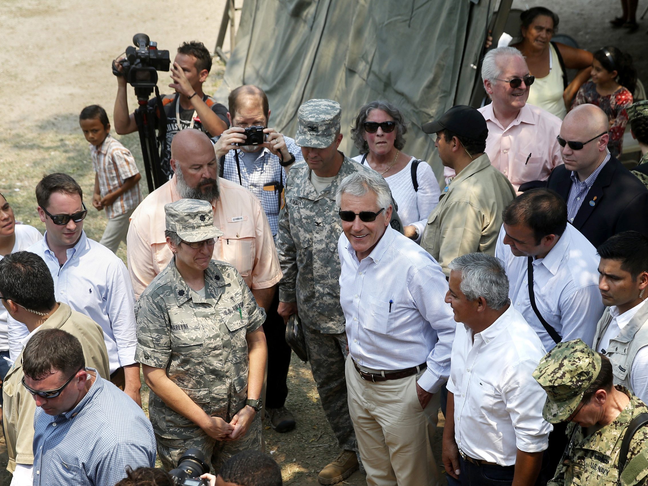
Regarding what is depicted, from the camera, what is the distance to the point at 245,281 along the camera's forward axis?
4130 millimetres

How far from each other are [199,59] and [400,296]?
3119 millimetres

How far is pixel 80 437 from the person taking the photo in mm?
2683

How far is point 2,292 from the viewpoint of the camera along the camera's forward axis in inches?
127

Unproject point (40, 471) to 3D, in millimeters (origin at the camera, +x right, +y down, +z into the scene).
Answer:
(-1177, 945, 2760)

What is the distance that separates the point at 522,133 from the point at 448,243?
4.27 ft

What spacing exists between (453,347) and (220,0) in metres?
15.6

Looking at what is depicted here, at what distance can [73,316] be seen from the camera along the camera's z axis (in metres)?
3.34

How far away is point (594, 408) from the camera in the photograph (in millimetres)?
2464

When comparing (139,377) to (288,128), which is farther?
(288,128)

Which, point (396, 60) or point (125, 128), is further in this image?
point (396, 60)

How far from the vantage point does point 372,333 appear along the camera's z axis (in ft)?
11.5

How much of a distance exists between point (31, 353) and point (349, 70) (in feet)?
20.3

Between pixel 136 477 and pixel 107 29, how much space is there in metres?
15.0

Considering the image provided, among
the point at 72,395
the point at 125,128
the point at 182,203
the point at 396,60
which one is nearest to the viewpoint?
the point at 72,395

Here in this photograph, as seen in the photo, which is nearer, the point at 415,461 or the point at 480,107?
the point at 415,461

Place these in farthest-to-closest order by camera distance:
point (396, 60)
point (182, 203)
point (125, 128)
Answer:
point (396, 60) → point (125, 128) → point (182, 203)

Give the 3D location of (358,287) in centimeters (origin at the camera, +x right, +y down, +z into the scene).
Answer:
(18, 23, 355)

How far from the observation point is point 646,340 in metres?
2.83

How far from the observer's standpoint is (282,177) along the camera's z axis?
4.67 meters

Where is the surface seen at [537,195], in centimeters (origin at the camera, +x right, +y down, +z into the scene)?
(101, -23, 316)

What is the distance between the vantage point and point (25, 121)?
1167 centimetres

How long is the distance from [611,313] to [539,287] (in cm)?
35
